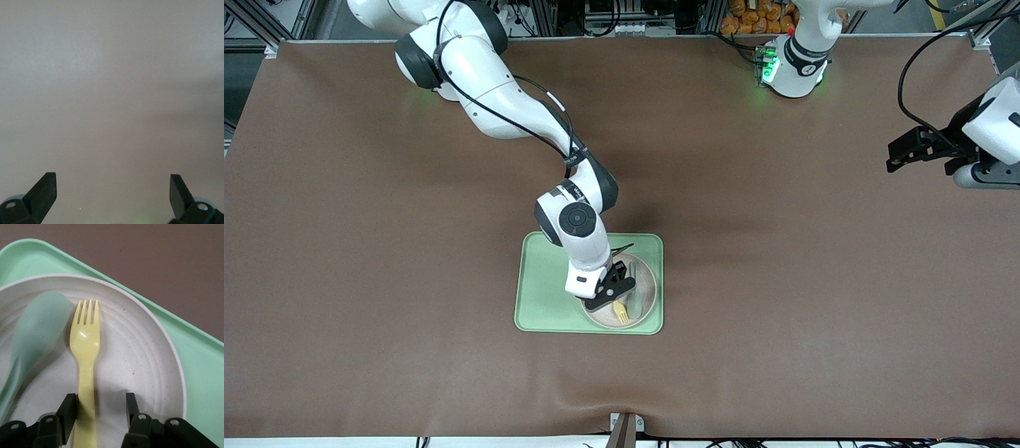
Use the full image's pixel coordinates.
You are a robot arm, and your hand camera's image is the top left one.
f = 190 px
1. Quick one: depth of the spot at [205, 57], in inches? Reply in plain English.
The spot at [205, 57] lies at roughly 21.9 in from the camera.
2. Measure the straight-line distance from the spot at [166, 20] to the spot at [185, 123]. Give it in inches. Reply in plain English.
The distance separating the spot at [166, 20] and the spot at [185, 123] is roughly 12.4 in.
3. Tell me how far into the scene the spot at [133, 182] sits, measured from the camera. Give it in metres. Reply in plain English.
The z-distance from the camera to the spot at [133, 182] is 0.657 m.
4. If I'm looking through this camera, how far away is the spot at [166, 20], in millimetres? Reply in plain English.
The range from the camera to the spot at [166, 20] is 544 mm.
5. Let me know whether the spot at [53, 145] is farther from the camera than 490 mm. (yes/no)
Yes
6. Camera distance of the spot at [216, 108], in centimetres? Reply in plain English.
The estimated depth of the spot at [216, 108] from the camera is 58.3 cm.
